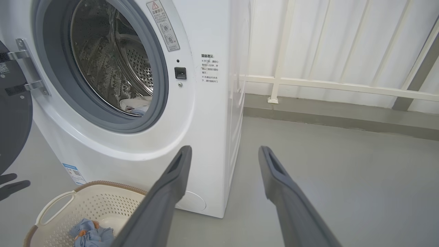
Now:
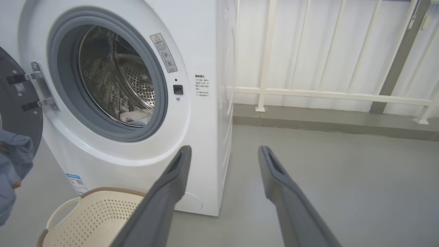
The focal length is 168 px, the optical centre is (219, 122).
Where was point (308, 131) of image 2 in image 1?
[324, 127]
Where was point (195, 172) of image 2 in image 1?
[199, 171]
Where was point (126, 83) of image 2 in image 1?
[129, 67]
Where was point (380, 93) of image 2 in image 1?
[408, 88]
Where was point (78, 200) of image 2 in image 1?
[72, 194]
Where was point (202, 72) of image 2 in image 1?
[211, 52]
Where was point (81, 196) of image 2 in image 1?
[76, 190]
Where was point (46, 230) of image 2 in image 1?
[36, 226]
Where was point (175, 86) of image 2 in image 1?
[176, 69]
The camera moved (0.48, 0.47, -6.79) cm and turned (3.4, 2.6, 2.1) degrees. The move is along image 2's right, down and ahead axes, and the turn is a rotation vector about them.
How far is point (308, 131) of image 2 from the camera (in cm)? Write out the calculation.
Same point in image 1: (324, 127)
Lens distortion: small
Corrected for the turn = (324, 127) rotated by (-3.4, -2.6, -2.1) degrees = (314, 133)
Disparity in x = 314 − 308 = 6 px, too small to triangulate
Depth by eye ≈ 104.3 cm
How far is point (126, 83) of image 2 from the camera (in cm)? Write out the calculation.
Same point in image 1: (129, 67)
Lens distortion: small
Corrected for the turn = (129, 67) rotated by (-3.4, -2.6, -2.1) degrees = (119, 80)
Disparity in x = 119 − 126 = -7 px, too small to triangulate
Depth by eye ≈ 74.2 cm
